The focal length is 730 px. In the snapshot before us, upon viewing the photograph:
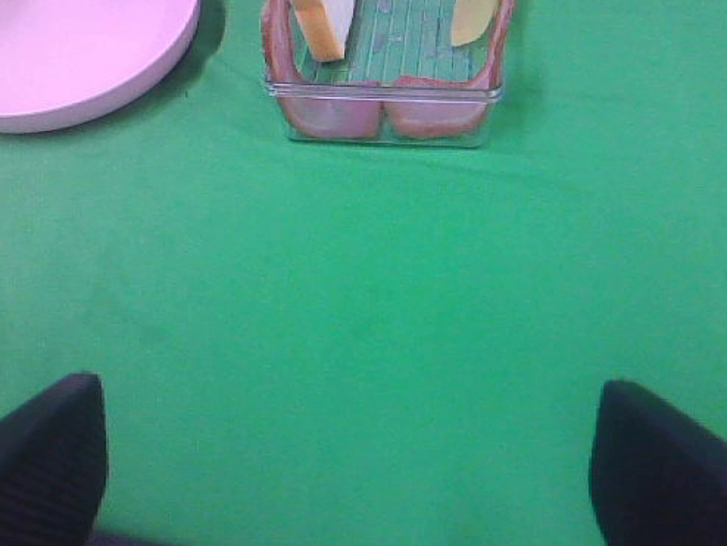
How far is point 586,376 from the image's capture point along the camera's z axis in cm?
34.8

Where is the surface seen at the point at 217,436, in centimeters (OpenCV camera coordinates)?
(-6.8, 7.5, 34.4)

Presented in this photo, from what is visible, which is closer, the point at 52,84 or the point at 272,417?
the point at 272,417

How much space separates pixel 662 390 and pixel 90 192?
0.323 meters

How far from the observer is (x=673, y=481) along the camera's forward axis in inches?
3.89

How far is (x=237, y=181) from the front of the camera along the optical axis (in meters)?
0.424

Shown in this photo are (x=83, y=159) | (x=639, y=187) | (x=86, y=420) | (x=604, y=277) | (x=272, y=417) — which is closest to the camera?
(x=86, y=420)

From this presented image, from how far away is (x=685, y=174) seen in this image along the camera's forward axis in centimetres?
40.7

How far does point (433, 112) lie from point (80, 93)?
0.230 metres

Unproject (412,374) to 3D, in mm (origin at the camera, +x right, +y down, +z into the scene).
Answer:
(23, 48, 354)

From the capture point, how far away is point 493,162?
0.420 m

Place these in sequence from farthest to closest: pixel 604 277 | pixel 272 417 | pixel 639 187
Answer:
1. pixel 639 187
2. pixel 604 277
3. pixel 272 417

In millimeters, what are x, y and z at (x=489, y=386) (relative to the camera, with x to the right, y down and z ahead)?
(59, 53, 348)

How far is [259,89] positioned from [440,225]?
15.6 cm

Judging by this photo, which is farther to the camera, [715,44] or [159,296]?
[715,44]

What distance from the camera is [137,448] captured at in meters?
0.343

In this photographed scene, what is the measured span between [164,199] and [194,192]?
0.059ft

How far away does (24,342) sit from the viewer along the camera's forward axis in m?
0.376

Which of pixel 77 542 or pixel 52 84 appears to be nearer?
pixel 77 542

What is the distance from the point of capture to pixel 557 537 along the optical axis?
31.2 cm

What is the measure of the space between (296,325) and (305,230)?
59 millimetres

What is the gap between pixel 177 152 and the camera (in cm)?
43.9

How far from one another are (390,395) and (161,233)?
159 mm
